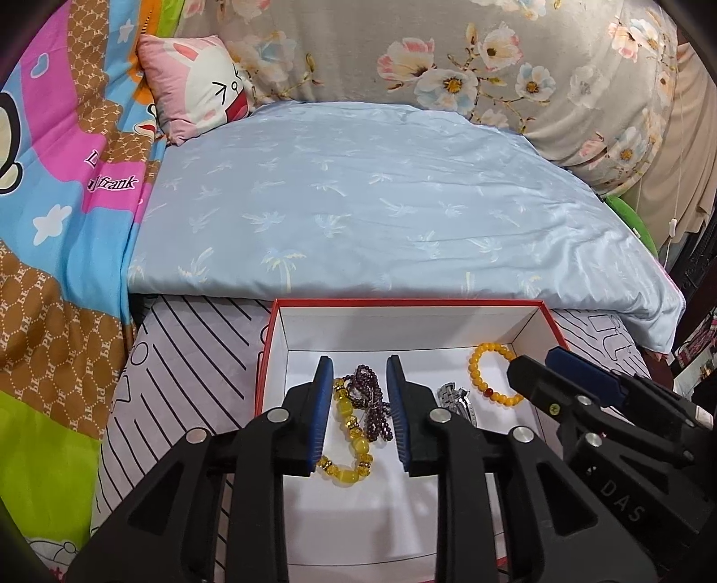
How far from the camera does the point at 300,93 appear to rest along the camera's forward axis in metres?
0.737

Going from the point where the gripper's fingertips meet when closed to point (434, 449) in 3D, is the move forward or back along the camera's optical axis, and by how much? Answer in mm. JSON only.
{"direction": "back", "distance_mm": 64}

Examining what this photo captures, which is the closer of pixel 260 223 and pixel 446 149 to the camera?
pixel 260 223

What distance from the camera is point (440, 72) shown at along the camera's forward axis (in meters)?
0.671

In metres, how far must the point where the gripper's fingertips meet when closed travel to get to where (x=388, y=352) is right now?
0.110

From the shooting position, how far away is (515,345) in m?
0.247

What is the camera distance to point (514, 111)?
74.1 centimetres

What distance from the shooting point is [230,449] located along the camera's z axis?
65mm

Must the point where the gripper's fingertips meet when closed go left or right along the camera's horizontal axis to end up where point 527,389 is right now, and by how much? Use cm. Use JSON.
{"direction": "right", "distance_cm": 8.2}

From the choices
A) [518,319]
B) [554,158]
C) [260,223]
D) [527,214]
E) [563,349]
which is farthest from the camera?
[554,158]

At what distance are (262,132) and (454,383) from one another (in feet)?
2.053

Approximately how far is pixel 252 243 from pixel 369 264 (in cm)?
12.0

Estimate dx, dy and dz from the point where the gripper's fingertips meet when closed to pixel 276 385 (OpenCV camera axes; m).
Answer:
(-0.056, 0.030, 0.046)

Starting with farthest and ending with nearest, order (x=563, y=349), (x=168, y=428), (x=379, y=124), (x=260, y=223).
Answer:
(x=379, y=124), (x=260, y=223), (x=168, y=428), (x=563, y=349)

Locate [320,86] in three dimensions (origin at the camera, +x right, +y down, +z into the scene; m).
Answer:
(-0.127, -0.676, 0.724)

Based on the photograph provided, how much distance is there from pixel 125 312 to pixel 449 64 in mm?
1029

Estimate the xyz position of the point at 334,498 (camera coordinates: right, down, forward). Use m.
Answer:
(-0.017, 0.141, 0.148)

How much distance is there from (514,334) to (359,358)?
6.07 inches

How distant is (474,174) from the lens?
493 mm

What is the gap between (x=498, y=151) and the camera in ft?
2.188

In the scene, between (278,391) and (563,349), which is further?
(278,391)

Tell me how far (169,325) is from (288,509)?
200 mm

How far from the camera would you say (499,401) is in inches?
8.07

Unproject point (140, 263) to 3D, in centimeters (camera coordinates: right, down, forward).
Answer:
(-23.5, -3.0, 22.8)

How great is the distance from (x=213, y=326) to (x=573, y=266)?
18.33 inches

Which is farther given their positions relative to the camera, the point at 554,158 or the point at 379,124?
the point at 554,158

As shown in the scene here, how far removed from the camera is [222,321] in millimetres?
237
